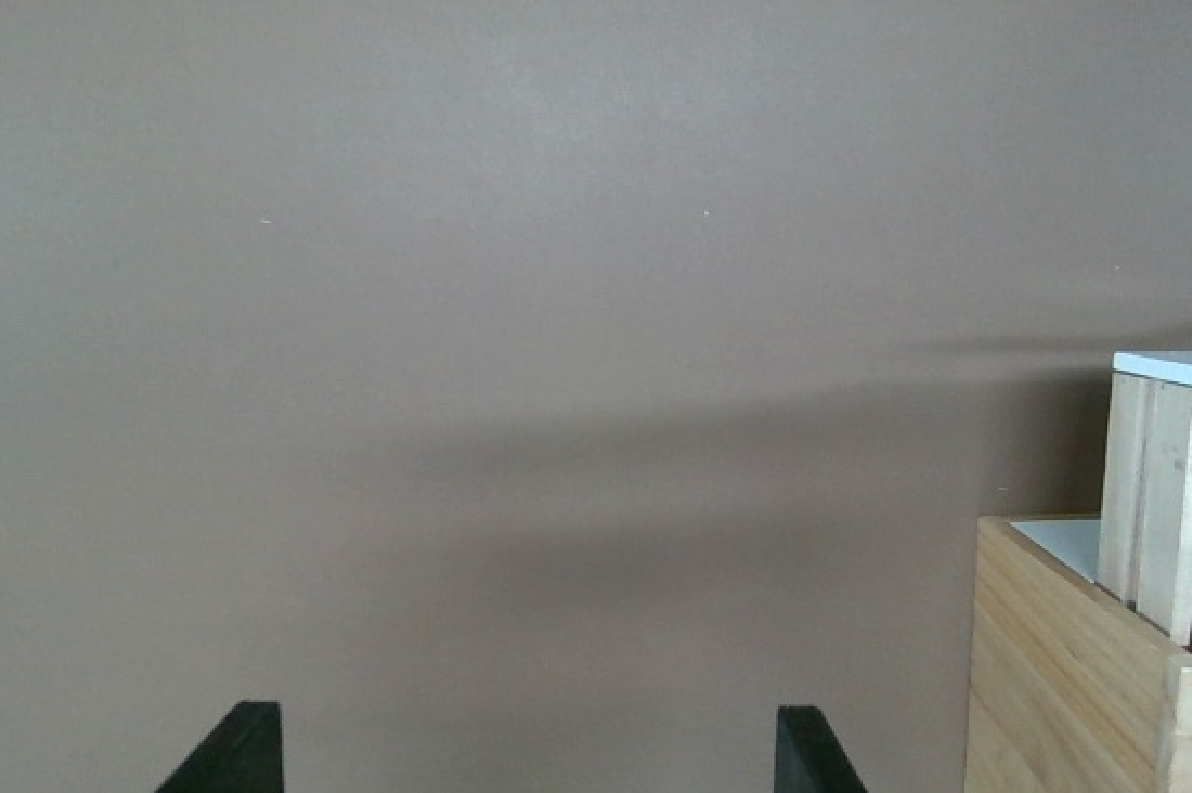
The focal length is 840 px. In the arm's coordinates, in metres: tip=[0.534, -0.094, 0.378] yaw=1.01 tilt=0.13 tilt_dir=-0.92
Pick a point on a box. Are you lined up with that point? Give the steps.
Box: pixel (1121, 744)
Spot straight below the gripper: (598, 372)
Gap right in the picture: about 0.258 m
Gap up in the picture: about -0.158 m
Picture right, in the arm's axes = (cos(yaw), sin(yaw)) = (cos(1.01), sin(1.01)) = (0.532, 0.847)
Picture up, in the arm's axes = (-sin(yaw), cos(yaw)) = (-0.847, 0.532)
Move = gap right * picture right + gap up * picture up = 0.258 * (0.532, 0.847) + (-0.158) * (-0.847, 0.532) = (0.271, 0.134) m
Target = tip + move = (0.534, -0.094) + (0.271, 0.134) = (0.805, 0.040) m
Distance to move = sqrt(0.271^2 + 0.134^2) = 0.302 m
Lined up (within 0.02 m)? 0.302 >= 0.02, so no
